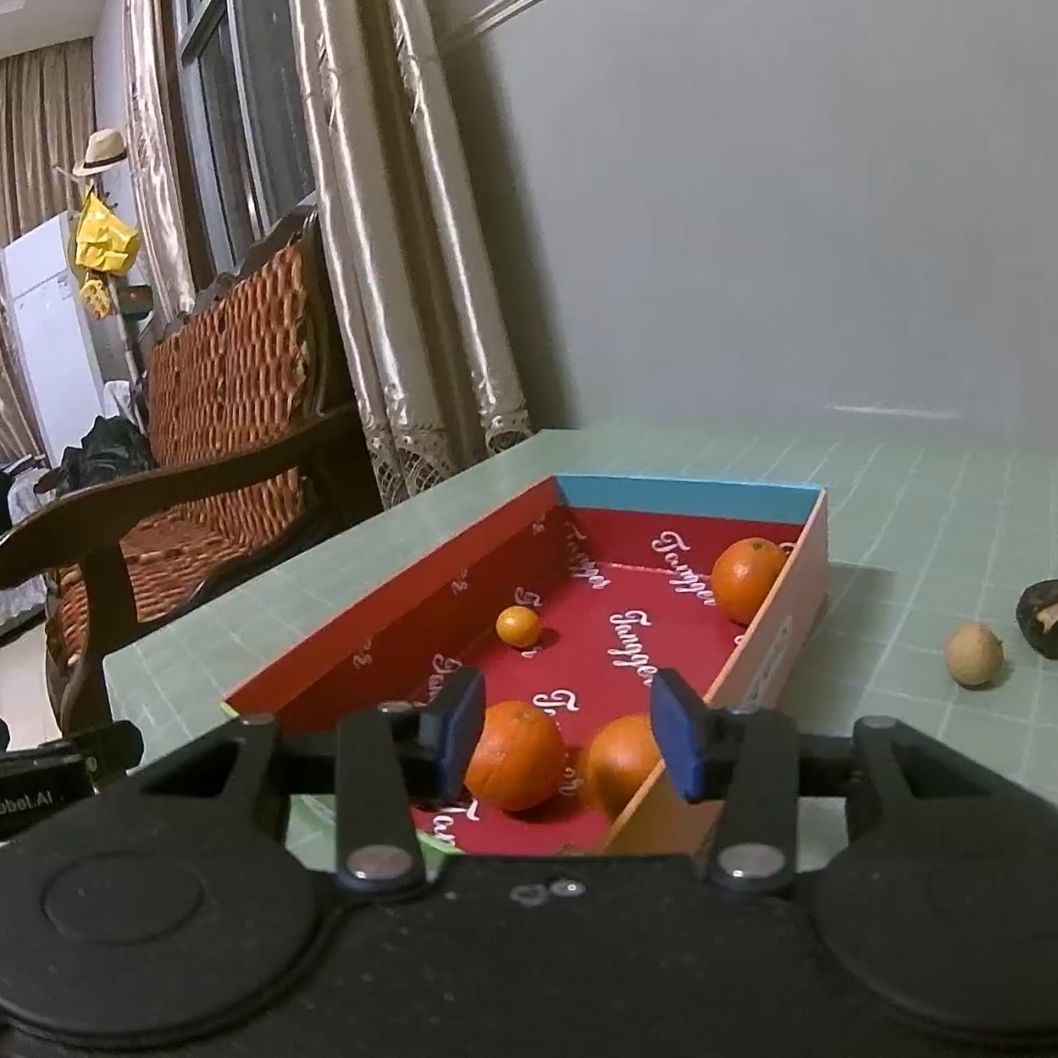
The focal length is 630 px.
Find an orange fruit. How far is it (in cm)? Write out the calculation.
Pixel: (750, 566)
Edges: (722, 610), (765, 540)
Span in pixels = √((765 − 722)² + (610 − 540)²) = 82 px
Actual span ≈ 3.9 cm
Distance from the camera = focal length × actual span / span in pixels = 630 × 3.9 / 82 = 30.0 cm
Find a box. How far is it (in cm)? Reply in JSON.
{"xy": [614, 558], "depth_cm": 38.0}
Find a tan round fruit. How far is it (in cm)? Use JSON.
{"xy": [972, 650], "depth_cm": 21.2}
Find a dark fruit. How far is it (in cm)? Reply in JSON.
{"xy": [1056, 612], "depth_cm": 20.7}
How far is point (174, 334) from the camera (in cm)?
160.3
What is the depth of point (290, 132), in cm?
122.5
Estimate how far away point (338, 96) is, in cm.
58.4
